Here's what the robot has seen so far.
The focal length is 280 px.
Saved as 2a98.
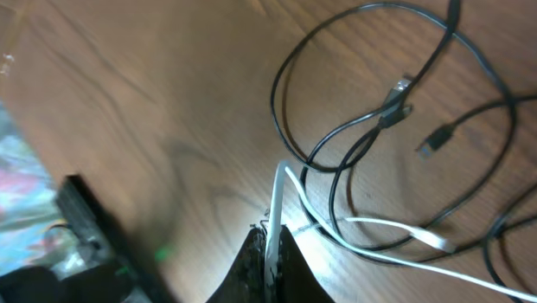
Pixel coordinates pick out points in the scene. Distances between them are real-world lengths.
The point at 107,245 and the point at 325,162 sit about 34.6 cm from each other.
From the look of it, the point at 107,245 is 41.1 cm from the camera.
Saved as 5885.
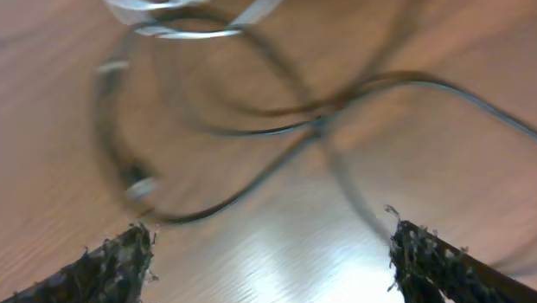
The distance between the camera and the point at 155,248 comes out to 26.6 cm.
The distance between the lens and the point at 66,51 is 24.4 cm.
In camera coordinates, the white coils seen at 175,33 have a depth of 23.1 cm.
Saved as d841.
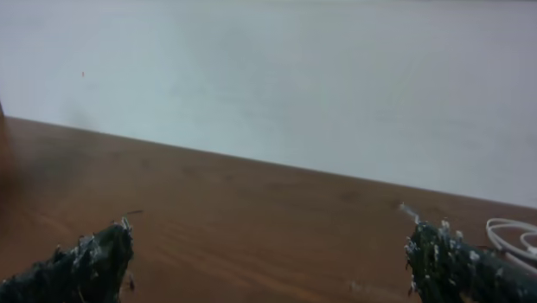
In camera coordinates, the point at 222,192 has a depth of 54.1 cm.
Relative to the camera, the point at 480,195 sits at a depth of 57.6 cm.
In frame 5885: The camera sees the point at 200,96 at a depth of 23.8 cm.
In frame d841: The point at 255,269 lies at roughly 36.9 cm from the camera.
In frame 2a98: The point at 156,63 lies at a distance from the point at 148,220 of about 23.4 cm.
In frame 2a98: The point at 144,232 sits 41.9 cm from the camera.
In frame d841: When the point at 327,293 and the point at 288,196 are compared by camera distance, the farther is the point at 288,196.
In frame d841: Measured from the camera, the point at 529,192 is 54.9 cm away.
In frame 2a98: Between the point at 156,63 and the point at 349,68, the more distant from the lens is the point at 156,63.
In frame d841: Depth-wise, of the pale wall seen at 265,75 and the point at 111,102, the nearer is the pale wall seen at 265,75.
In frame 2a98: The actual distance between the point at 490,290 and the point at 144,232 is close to 41.8 cm.
